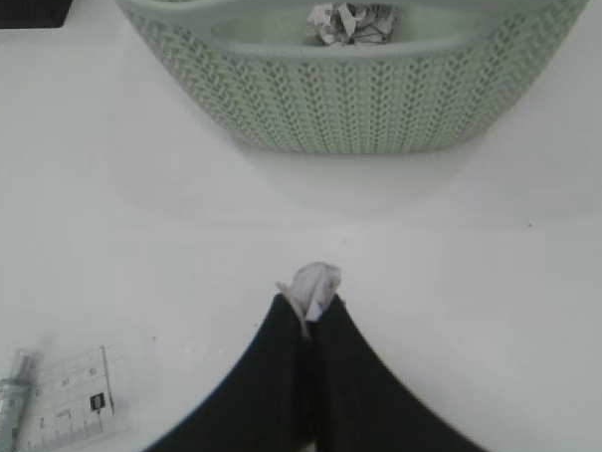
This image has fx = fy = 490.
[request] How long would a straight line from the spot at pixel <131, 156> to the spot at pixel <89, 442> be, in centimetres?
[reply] 11.8 cm.
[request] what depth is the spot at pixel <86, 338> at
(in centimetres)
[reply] 19.5 cm.
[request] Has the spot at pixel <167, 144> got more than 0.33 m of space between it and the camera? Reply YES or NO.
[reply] NO.
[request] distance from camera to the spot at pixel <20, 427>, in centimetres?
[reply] 17.9 cm.
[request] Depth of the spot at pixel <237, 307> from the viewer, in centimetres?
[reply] 19.1 cm.
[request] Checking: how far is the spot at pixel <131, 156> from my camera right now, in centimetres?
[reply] 22.6 cm.
